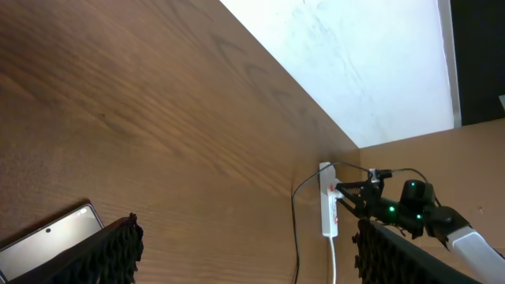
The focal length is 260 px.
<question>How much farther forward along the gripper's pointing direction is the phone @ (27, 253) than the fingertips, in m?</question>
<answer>0.082</answer>
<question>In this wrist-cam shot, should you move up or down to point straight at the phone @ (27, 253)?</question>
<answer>down</answer>
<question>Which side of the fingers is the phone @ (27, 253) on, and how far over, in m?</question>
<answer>left 0.193</answer>
